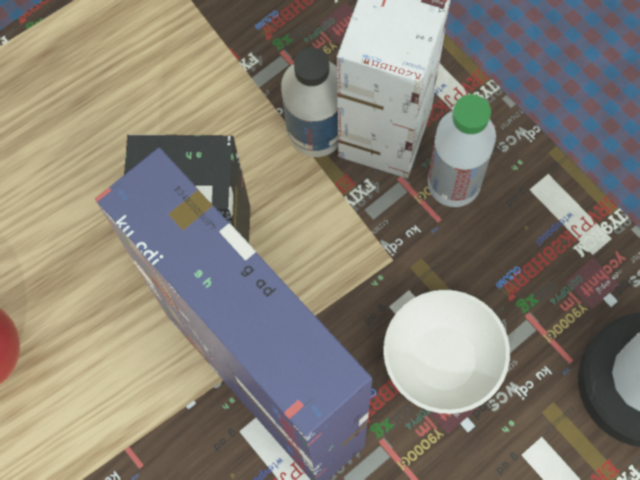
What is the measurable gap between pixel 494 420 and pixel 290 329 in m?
0.352

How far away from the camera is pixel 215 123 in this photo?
1.076 m

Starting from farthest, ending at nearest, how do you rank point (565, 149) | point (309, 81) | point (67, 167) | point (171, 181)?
point (565, 149)
point (67, 167)
point (309, 81)
point (171, 181)

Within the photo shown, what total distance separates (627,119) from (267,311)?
3.865 ft

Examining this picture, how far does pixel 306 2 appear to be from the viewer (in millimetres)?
1115

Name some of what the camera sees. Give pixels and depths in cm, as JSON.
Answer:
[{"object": "bowl", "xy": [446, 351], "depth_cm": 99.8}, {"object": "bottle", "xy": [311, 103], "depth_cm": 96.3}]

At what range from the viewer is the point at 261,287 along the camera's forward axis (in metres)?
0.701

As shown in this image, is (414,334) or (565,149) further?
(565,149)

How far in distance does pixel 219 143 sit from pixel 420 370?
0.277 meters

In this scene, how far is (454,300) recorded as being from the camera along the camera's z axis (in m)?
0.989

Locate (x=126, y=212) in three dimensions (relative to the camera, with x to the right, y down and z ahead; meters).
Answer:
(-0.124, -0.018, 0.719)

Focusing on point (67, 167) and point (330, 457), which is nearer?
point (330, 457)

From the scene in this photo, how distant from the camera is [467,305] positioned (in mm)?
988

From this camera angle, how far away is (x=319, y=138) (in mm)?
1021

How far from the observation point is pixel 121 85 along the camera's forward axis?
1.091 meters

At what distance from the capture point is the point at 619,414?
3.105 feet

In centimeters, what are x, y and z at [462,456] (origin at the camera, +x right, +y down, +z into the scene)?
(12.4, 18.8, 97.3)

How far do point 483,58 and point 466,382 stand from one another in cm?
89.5
